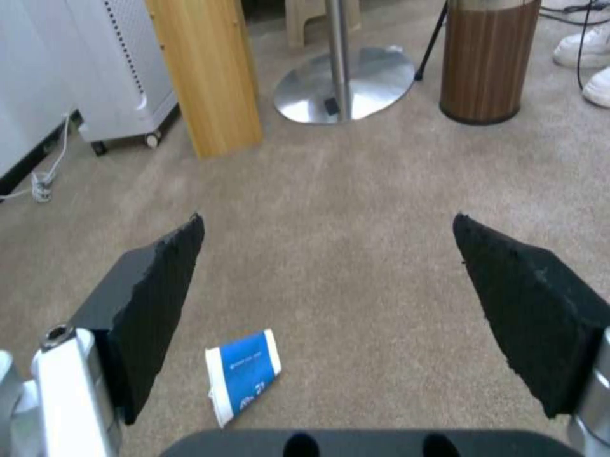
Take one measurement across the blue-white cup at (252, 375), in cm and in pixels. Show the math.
Real size ≈ 11.3 cm
Edge pixels: (210, 389), (280, 366)
Size in pixels = sqrt((280 - 210)^2 + (389 - 366)^2) = 74 px
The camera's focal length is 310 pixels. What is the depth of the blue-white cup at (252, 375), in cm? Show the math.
Distance = focal length * real size / size in pixels = 310 * 11.3 / 74 = 47.3 cm
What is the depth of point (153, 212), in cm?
90.1
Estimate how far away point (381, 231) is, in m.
0.68
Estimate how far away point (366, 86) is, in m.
1.11
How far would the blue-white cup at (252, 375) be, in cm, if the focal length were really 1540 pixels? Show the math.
Distance = focal length * real size / size in pixels = 1540 * 11.3 / 74 = 235.2 cm
